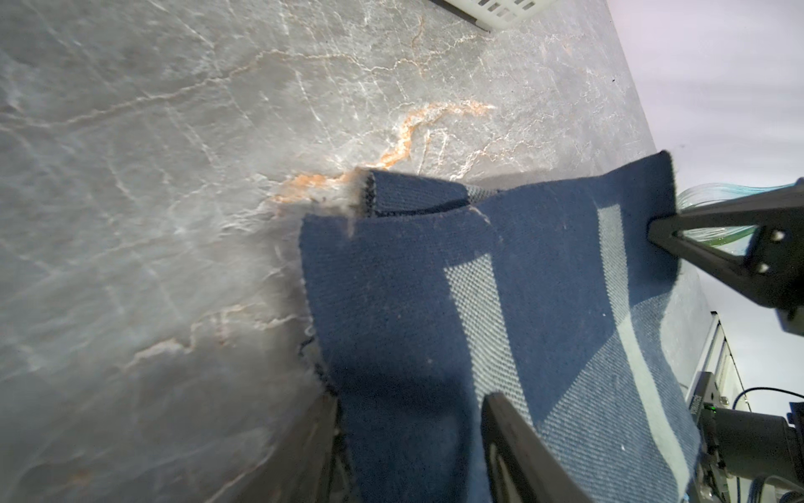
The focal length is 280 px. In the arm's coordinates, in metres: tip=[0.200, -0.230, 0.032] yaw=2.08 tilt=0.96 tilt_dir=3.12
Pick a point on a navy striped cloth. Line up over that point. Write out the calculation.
Navy striped cloth: pixel (523, 259)
Where the gripper would land: (375, 399)
Gap right in the image ≈ 0.073 m
Gap up in the image ≈ 0.060 m
Image right, in the arm's axes = (cos(yaw), sin(yaw)) = (cos(2.08), sin(2.08)) = (-0.487, 0.873)
Image up, in the arm's axes = (-sin(yaw), cos(yaw)) = (-0.873, -0.487)
Move = gap right × image right + gap up × image up = 0.073 × (-0.487, 0.873) + 0.060 × (-0.873, -0.487) = (-0.088, 0.035) m
New position = tip + move = (0.200, -0.230) + (-0.088, 0.035) = (0.112, -0.195) m
Length of the move = √((-0.088)² + 0.035²) = 0.095 m
Already lined up (within 0.02 m)? 0.095 ≥ 0.02, so no
